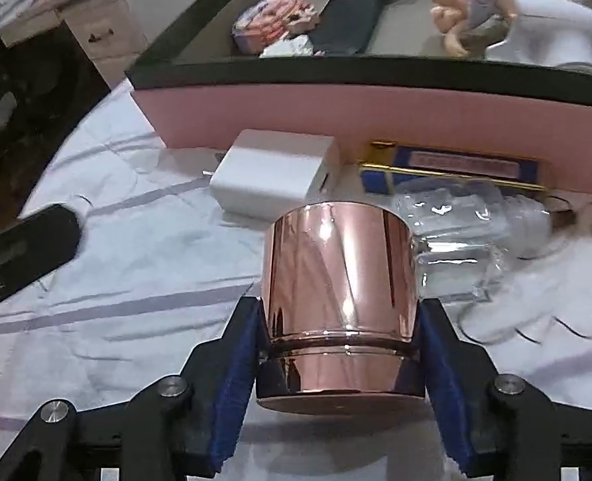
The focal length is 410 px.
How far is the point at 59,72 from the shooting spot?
1.369m

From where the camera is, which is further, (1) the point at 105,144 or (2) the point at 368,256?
(1) the point at 105,144

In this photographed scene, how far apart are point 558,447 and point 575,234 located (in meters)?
0.109

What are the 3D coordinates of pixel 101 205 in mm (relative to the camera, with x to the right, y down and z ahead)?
(-119, -19, 228)

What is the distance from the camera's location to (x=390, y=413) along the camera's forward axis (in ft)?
0.404

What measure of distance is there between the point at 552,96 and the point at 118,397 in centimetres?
20.6

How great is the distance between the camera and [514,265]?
13.7cm

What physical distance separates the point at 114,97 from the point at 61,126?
151.0 centimetres

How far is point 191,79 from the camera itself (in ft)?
0.599

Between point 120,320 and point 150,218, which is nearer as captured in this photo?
point 120,320

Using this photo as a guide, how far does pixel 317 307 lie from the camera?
9.5 cm

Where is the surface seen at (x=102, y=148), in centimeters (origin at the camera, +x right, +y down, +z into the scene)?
(-13.9, -6.2, 26.2)

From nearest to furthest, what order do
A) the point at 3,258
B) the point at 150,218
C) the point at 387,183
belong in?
the point at 3,258, the point at 387,183, the point at 150,218

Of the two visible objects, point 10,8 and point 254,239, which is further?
point 10,8

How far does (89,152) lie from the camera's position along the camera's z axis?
0.872ft

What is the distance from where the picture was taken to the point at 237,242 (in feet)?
0.598

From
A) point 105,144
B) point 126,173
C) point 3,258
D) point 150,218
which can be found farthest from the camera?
point 105,144

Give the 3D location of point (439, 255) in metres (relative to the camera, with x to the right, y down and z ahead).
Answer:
(0.053, 0.006, 0.145)

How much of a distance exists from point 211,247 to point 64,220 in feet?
0.266

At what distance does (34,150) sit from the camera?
65.95 inches

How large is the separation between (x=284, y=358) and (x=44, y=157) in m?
1.982

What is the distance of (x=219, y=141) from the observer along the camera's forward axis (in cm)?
21.3

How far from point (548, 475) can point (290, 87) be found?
15.8cm
